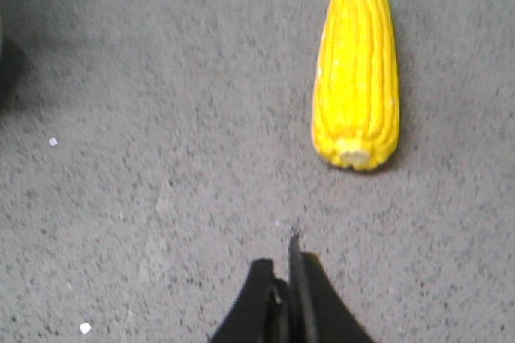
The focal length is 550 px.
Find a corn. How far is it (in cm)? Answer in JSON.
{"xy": [357, 104], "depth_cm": 30.8}
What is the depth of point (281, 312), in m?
0.094
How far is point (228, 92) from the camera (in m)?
0.381
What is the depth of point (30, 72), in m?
0.405
